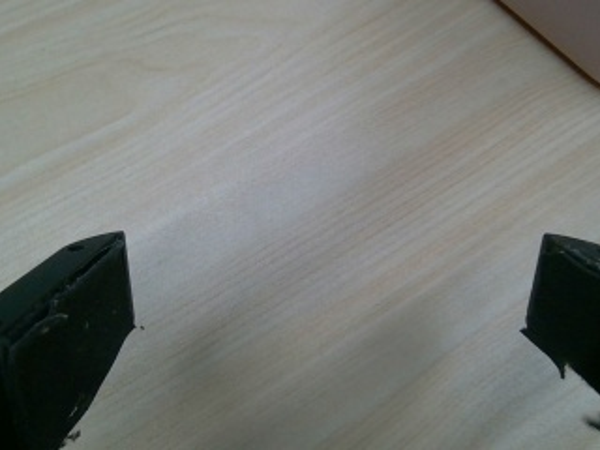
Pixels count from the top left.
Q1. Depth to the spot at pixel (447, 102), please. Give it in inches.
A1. 5.8

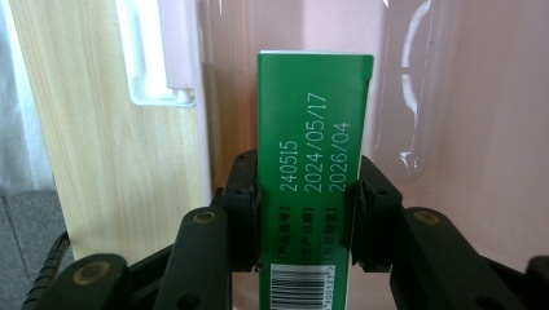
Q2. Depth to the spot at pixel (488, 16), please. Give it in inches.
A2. 7.7

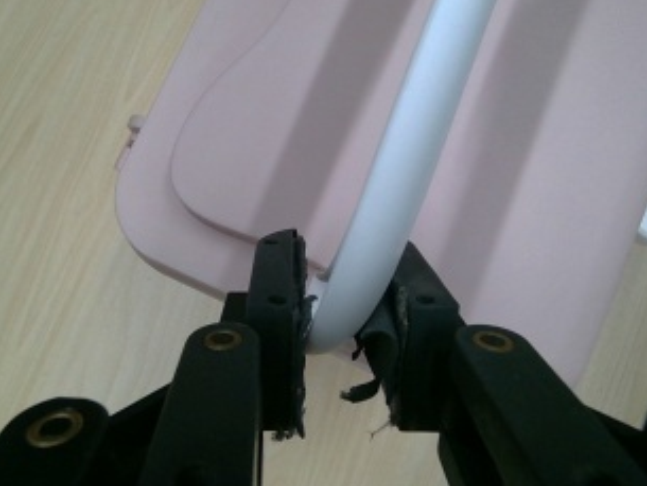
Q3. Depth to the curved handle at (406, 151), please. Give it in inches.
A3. 3.1

